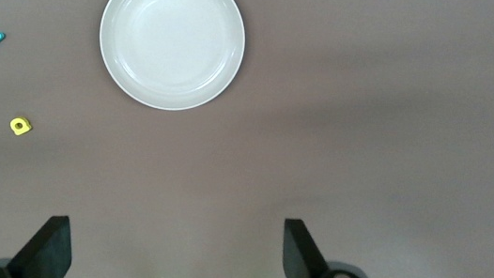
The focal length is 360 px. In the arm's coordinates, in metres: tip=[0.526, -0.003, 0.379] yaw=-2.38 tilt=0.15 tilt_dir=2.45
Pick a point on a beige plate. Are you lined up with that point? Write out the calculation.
Beige plate: pixel (171, 38)
Where the gripper would land: (188, 66)
Error right in the picture ≈ -0.024 m
Error up in the picture ≈ 0.042 m
Picture right, in the arm's axes = (cos(yaw), sin(yaw)) = (cos(-2.38), sin(-2.38)) = (-0.724, -0.690)
Picture up, in the arm's axes = (-sin(yaw), cos(yaw)) = (0.690, -0.724)
Move = error right * picture right + error up * picture up = -0.024 * (-0.724, -0.690) + 0.042 * (0.690, -0.724) = (0.046, -0.014) m
Goal = tip + move = (0.526, -0.003) + (0.046, -0.014) = (0.572, -0.017) m
Distance to move = sqrt(0.046^2 + (-0.014)^2) = 0.048 m
Lined up (within 0.02 m)? 0.048 >= 0.02, so no
